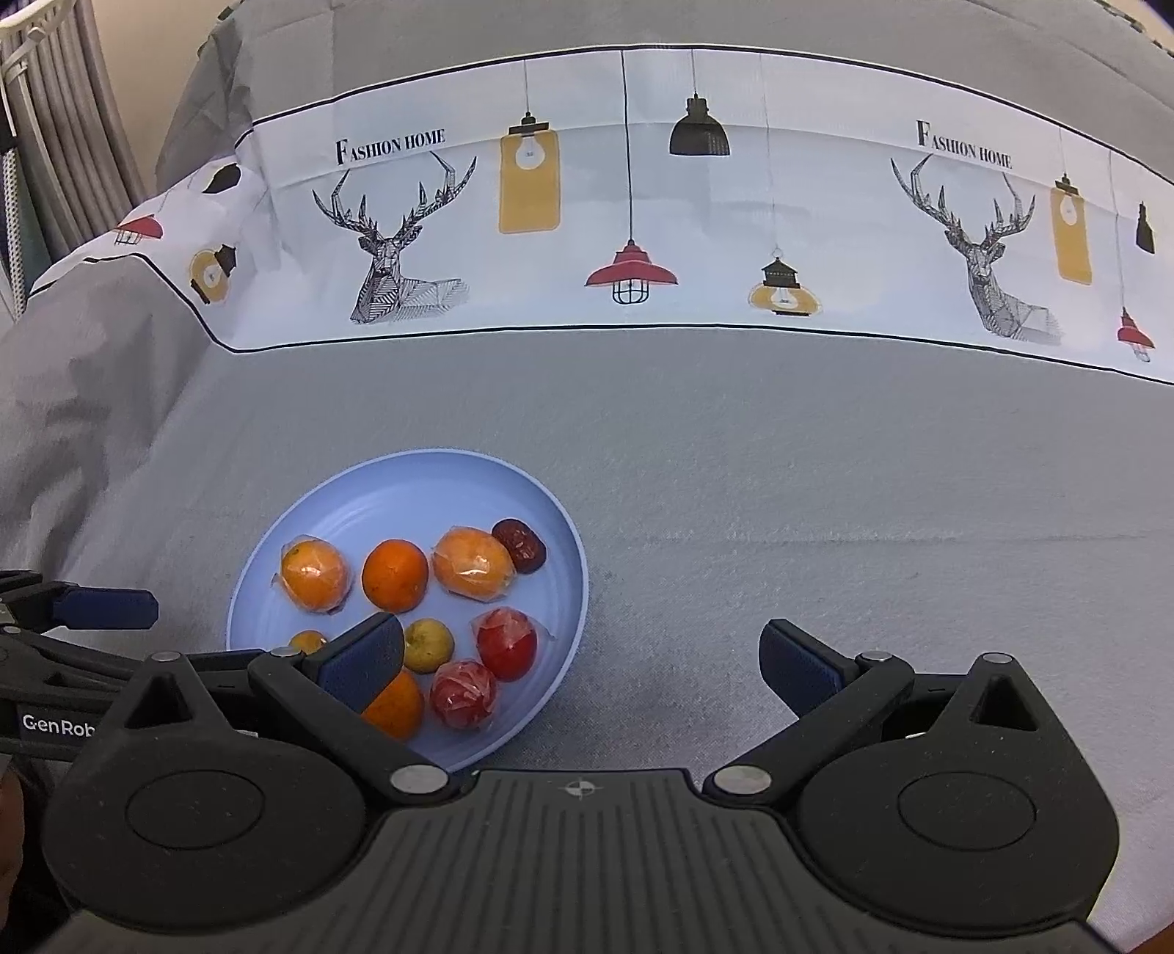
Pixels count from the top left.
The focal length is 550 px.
Toward the red fruit at (507, 637), the light blue plate at (413, 494) needs a camera-frame move of 0.07 meters right, 0.06 meters down and 0.08 meters back.
The orange fruit at (397, 564) is offset from the red fruit at (507, 637), in the camera's directions, by 0.06 meters left, 0.03 meters up and 0.02 meters forward.
